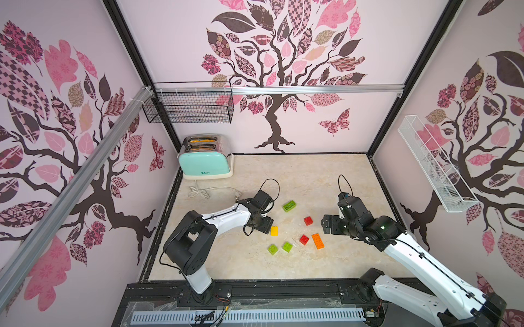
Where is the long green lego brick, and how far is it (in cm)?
(288, 207), 97.7 cm
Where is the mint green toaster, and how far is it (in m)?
(200, 154), 1.006 m
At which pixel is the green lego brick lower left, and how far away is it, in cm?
(273, 248), 85.5 cm
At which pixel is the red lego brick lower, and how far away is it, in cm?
(304, 239), 87.2 cm
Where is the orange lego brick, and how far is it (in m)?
(317, 239), 0.889 m
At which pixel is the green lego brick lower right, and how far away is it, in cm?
(287, 247), 85.6 cm
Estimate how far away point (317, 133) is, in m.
1.174
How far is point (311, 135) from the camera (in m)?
1.194
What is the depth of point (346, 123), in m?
1.116
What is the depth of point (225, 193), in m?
1.067
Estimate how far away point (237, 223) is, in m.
0.610
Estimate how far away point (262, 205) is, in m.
0.754
